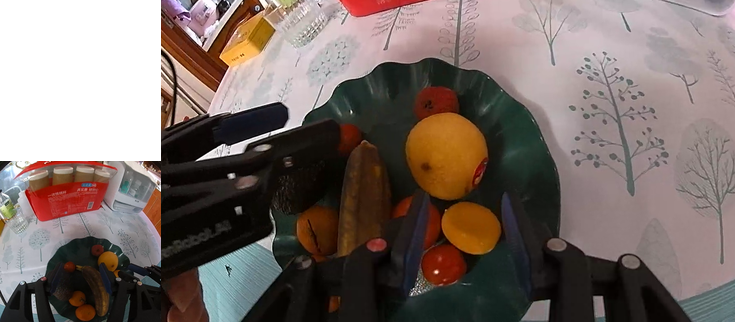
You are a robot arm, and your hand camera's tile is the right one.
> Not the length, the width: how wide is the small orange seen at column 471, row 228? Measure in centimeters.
About 3.6 cm across.
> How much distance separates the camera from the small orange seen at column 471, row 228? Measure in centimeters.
Approximately 14.0 cm.
